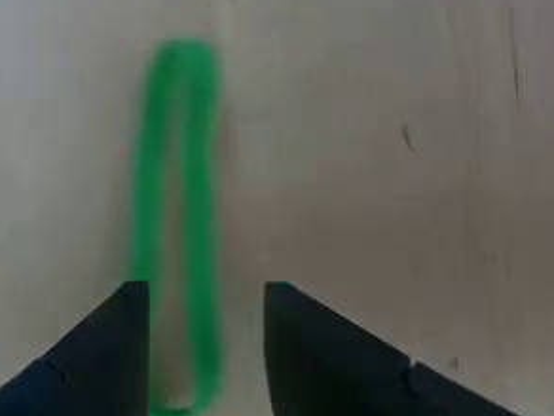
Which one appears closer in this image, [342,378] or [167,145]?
[342,378]

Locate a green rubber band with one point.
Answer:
(192,217)

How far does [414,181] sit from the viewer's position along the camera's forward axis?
126mm

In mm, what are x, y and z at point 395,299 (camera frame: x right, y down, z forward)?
(22, 18, 126)

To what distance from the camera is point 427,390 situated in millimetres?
74

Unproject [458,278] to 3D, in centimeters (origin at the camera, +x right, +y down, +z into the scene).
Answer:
(3.4, 1.4, 12.8)

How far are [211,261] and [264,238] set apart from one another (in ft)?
0.037

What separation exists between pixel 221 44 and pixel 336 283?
0.051m

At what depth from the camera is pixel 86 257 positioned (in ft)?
0.378

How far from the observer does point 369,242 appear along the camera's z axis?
0.409 feet

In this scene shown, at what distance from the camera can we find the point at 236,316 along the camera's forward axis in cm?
12.1

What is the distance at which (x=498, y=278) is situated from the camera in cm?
12.9

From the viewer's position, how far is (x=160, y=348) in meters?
0.118

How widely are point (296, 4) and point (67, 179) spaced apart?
0.055 metres

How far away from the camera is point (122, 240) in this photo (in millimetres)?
116
